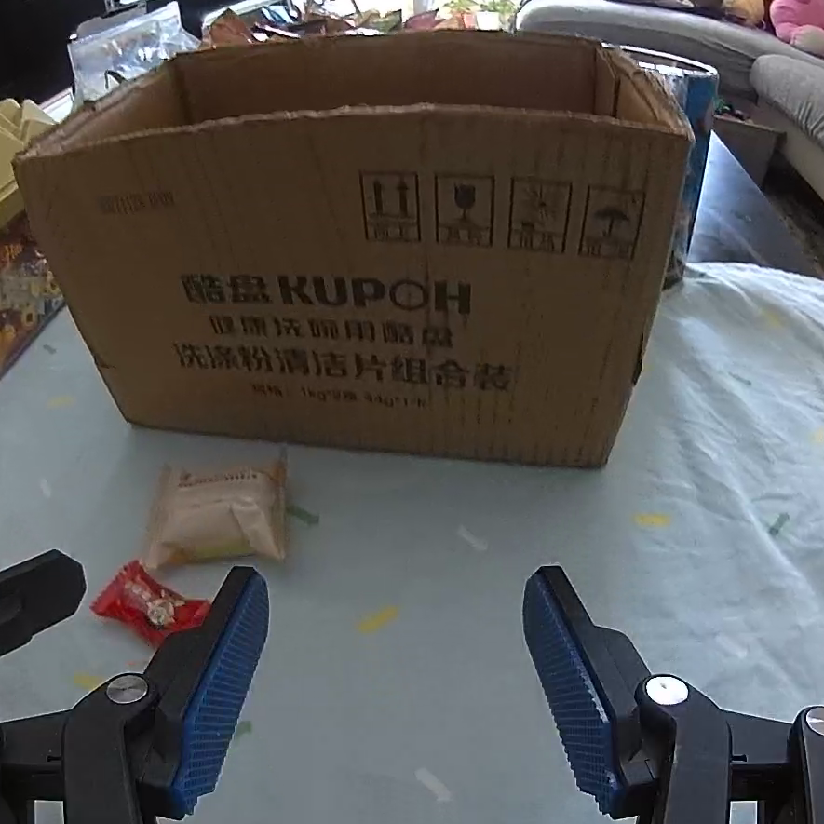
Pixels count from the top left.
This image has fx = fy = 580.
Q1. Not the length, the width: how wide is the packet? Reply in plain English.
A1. The width across the packet works out to 0.037 metres.

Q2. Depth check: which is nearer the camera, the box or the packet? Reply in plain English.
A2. In the comparison between the box and the packet, the closer to the camera is the box.

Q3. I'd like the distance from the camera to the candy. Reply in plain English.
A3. The candy lies at roughly 0.189 metres from the camera.

